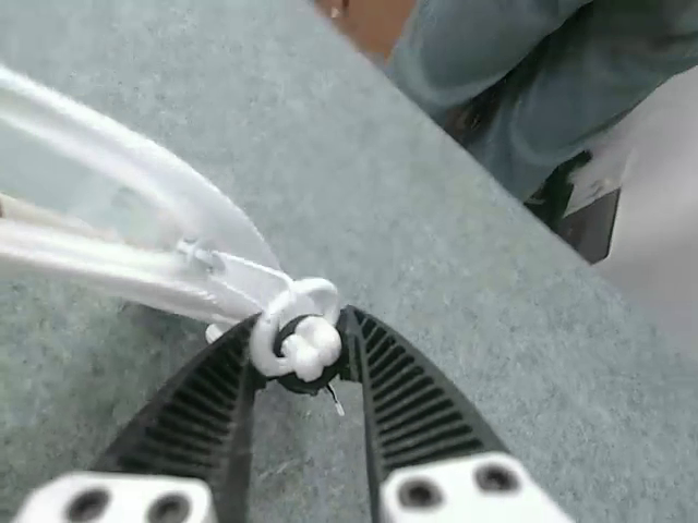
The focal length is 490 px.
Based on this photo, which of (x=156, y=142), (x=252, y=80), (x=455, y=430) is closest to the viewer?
(x=455, y=430)

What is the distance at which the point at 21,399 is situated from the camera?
0.252 meters

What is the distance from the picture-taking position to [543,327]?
449mm

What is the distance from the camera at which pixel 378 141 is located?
458 millimetres

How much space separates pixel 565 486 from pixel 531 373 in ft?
0.286

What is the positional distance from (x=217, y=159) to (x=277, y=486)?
0.228 metres

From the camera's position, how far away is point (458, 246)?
44.6 cm

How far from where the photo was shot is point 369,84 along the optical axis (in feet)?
1.596

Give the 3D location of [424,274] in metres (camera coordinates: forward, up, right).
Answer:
(0.415, -0.017, 0.069)

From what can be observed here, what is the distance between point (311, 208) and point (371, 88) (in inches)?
6.49

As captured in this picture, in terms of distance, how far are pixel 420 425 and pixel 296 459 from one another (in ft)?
0.759

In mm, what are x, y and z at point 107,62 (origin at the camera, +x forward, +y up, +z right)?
(365, 141, -172)

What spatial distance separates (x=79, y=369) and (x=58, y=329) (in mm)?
26

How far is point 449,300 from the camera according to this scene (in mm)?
414

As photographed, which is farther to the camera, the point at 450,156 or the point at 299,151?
the point at 450,156

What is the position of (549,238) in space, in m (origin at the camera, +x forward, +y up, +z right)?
(0.510, 0.017, 0.212)

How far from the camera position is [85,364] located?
0.893 ft

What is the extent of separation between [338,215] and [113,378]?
202mm

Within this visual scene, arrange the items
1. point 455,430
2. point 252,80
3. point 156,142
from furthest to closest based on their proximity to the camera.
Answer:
point 252,80 → point 156,142 → point 455,430

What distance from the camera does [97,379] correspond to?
271mm

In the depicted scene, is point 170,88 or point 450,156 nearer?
point 170,88

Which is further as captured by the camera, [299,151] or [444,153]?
[444,153]

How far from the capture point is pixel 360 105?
0.468 meters
